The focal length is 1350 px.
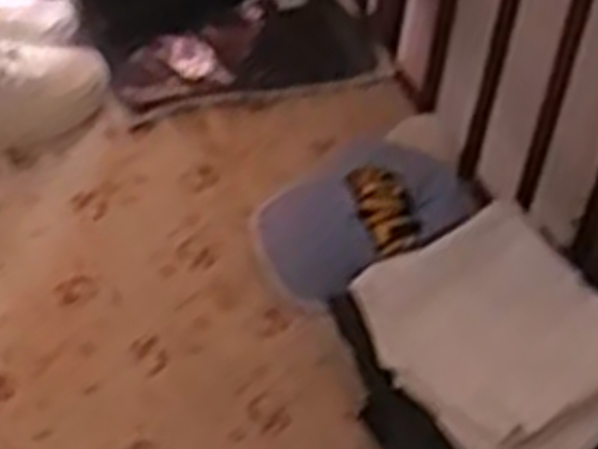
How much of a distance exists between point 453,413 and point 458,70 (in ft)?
1.548

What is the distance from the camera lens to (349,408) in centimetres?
124.4

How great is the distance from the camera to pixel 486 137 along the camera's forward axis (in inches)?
55.58

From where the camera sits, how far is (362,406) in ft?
4.073

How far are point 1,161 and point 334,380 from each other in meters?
0.443

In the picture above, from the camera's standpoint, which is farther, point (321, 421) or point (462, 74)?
point (462, 74)

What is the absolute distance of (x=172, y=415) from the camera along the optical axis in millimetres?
1228

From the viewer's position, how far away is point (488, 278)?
1.194m

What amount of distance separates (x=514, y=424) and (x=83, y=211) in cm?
49.5

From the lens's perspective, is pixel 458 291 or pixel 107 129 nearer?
pixel 458 291

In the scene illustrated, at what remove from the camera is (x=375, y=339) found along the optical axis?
1.180m

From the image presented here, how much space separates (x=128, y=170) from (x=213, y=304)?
7.28 inches

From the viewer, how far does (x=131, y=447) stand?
1.203m

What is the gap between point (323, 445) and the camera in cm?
122.3

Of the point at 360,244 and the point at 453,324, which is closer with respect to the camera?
the point at 453,324

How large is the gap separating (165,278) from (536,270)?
0.358 meters

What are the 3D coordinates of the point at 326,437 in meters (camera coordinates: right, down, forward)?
(0.023, 0.189, 1.228)

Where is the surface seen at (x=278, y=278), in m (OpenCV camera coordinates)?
(-0.021, 0.054, 1.354)

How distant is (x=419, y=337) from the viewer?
1176 mm

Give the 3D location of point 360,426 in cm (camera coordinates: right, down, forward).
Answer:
(5.5, 18.0, 123.5)

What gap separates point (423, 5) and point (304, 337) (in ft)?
1.748
